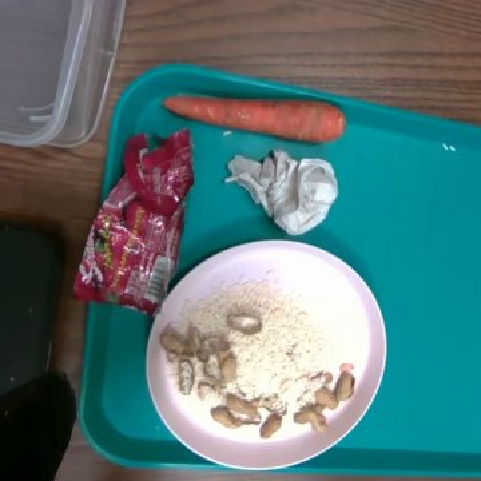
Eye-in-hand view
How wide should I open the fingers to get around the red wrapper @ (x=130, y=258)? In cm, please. around 5.5 cm
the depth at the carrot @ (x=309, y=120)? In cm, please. around 30.6 cm
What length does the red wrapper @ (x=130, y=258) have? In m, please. around 0.115 m
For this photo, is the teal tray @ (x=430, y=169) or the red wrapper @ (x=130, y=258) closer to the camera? the red wrapper
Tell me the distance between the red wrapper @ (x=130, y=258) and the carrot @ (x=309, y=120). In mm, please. around 158 mm
